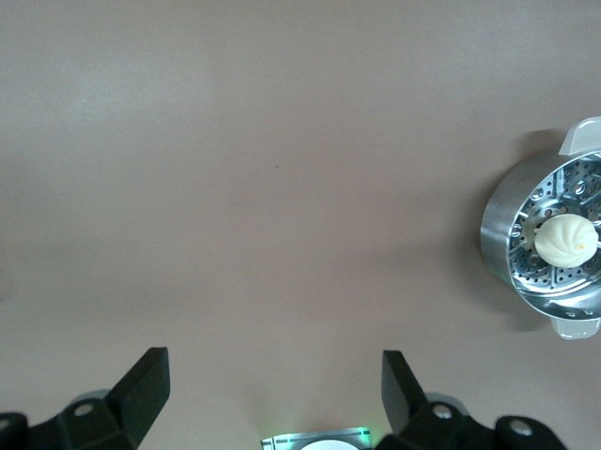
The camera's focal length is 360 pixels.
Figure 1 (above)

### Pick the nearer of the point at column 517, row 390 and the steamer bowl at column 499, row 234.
The steamer bowl at column 499, row 234.

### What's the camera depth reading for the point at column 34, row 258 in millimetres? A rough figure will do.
555 millimeters.

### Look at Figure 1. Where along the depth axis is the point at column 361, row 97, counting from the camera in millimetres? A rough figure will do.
494 millimeters.

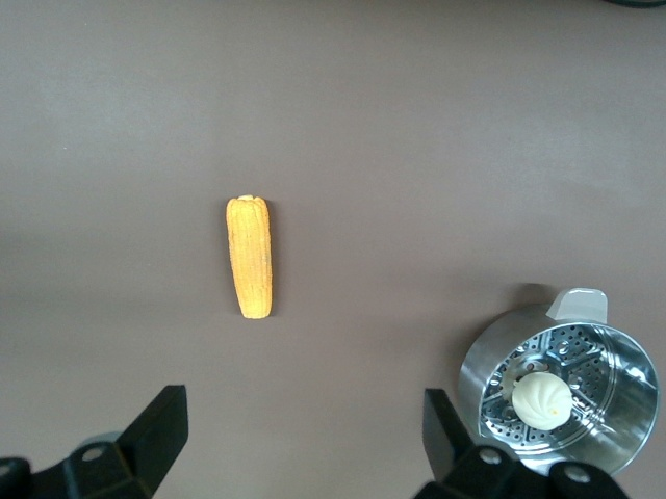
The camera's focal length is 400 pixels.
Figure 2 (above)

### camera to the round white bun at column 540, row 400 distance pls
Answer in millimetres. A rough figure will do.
538 millimeters.

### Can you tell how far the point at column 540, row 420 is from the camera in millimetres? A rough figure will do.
540 millimeters.

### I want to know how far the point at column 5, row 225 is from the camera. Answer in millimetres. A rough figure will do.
506 millimeters.

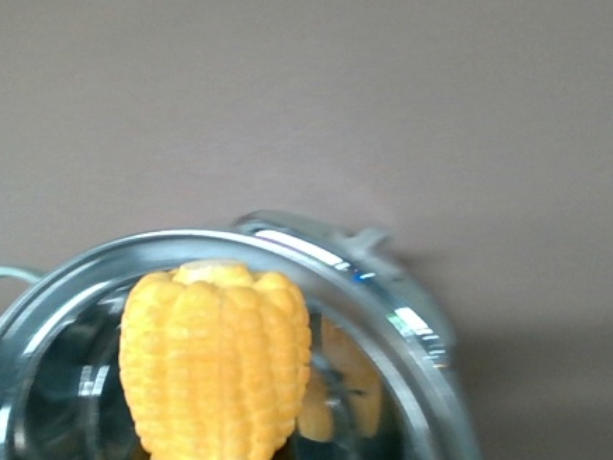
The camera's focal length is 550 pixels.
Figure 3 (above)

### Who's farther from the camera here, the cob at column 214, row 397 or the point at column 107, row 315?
The point at column 107, row 315.

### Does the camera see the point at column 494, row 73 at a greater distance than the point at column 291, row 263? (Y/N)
Y.

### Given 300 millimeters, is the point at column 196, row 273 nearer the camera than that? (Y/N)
Y.

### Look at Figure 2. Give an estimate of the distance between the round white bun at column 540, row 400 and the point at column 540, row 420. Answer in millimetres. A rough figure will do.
29 millimeters.

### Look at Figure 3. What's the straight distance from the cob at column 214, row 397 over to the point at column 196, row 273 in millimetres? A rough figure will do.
32 millimeters.

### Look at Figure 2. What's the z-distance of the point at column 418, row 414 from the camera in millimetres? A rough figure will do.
584 millimeters.

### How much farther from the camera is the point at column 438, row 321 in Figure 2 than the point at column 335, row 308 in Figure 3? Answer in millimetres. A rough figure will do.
339 millimeters.

